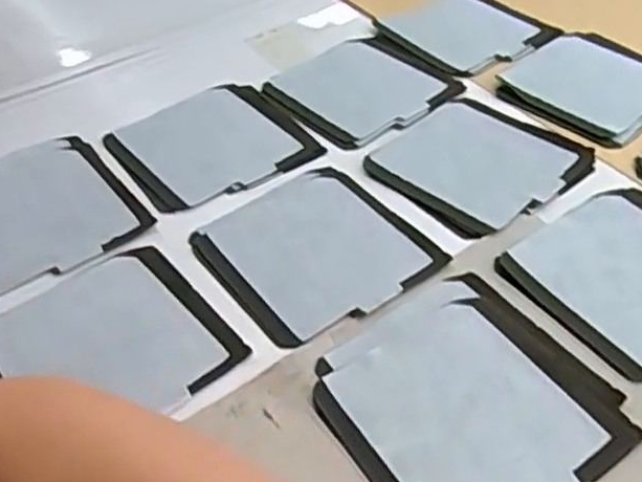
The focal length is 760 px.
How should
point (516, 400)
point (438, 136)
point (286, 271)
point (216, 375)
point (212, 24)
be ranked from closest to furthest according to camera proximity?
point (516, 400), point (216, 375), point (286, 271), point (438, 136), point (212, 24)

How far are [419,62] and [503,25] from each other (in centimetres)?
9.4

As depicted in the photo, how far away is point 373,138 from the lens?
2.029 feet

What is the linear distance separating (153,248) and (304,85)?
0.730 ft

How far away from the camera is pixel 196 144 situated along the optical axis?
2.045ft

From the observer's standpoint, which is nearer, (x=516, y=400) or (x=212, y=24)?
(x=516, y=400)

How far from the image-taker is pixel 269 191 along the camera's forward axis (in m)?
0.589

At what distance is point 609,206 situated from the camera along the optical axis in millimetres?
539

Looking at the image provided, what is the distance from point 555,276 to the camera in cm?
50.0

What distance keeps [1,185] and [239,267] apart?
21.2 cm

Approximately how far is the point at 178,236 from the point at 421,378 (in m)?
0.214

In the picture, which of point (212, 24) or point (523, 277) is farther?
point (212, 24)

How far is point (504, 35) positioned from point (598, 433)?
1.361ft

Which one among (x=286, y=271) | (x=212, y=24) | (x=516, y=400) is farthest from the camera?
(x=212, y=24)

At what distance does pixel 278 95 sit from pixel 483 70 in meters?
0.188

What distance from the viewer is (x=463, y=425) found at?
1.387 feet

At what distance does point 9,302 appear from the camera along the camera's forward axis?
526 mm

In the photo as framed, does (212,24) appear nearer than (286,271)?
No

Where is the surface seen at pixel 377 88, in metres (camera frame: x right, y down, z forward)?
(0.051, -0.137, 0.667)

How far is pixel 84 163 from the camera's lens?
0.616 metres

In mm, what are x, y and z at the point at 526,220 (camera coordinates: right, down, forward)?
(149, -15, 537)

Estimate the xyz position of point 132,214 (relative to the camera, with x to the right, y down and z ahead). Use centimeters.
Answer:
(-13.5, -2.0, 56.6)

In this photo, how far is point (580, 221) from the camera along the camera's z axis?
1.749 feet
